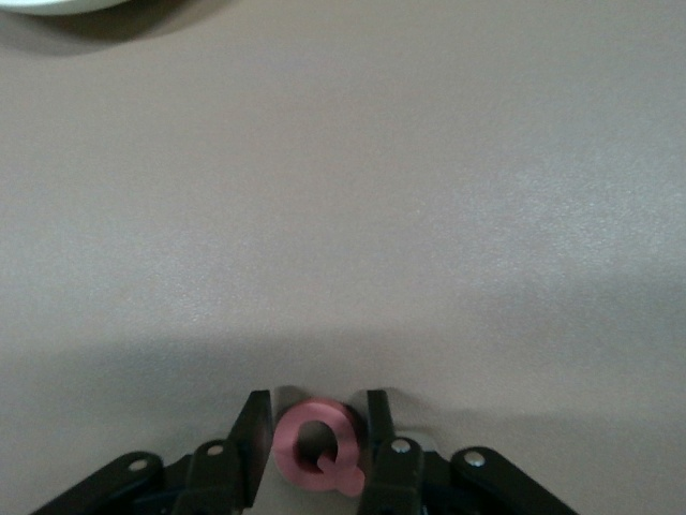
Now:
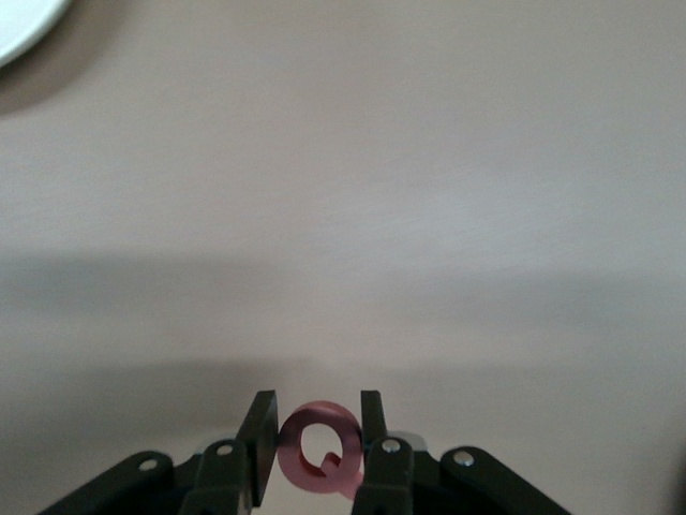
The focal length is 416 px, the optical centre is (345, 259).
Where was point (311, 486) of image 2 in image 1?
moved
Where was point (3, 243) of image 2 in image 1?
[241, 151]
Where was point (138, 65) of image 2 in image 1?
out of view
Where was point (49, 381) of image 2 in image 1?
[319, 314]
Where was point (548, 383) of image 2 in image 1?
out of view
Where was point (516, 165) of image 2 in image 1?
out of view
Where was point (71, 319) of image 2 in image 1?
[332, 227]
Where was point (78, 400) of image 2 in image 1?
[360, 335]
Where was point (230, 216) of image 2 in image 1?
[510, 49]
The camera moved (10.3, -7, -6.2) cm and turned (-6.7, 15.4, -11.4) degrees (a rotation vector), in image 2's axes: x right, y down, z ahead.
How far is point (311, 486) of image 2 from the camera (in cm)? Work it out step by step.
In image 1: it moved, so can't triangulate
Depth ≈ 14.7 cm
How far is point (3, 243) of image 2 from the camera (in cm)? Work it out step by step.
In image 1: (241, 151)
Lens distortion: small
Corrected for the turn = (241, 151) rotated by (6.7, -15.4, 11.4) degrees = (137, 48)
Parallax in y = 48 − 243 = -195 px
Pixels from centre = 48 − 259 = -211 px
Depth = (focal length × move down − pixels from centre × move ahead) / parallax = (416 × (-7) − (-211) × (-6.2)) / (-195) = (-2912 − 1308.2) / (-195) = -4220.2 / (-195) = 21.6 cm
